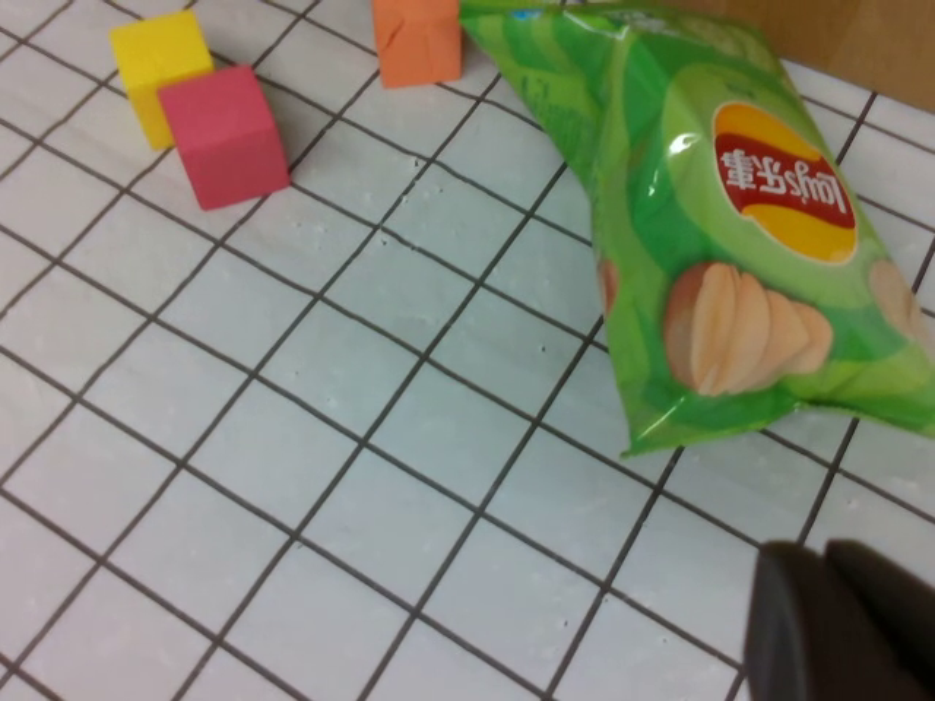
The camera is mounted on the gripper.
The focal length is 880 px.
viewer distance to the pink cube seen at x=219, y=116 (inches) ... 13
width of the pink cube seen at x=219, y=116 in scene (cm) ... 3
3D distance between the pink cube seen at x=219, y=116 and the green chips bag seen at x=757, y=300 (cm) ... 20
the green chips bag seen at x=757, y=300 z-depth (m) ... 0.25
